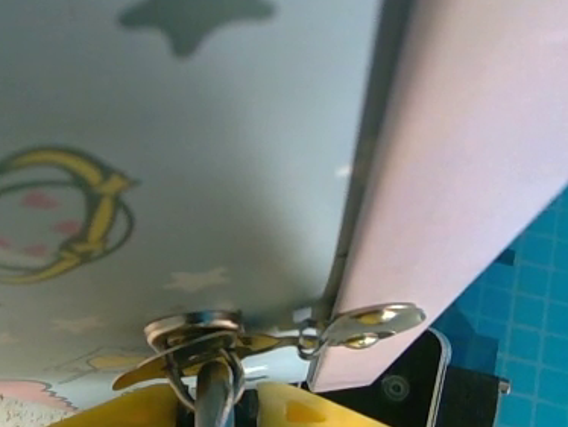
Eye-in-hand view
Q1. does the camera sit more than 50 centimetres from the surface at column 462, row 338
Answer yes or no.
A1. yes

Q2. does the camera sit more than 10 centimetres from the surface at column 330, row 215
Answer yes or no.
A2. no

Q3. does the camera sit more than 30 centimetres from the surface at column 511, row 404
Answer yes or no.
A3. yes

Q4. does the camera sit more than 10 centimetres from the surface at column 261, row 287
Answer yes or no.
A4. no

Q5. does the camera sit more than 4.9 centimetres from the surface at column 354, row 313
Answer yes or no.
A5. yes

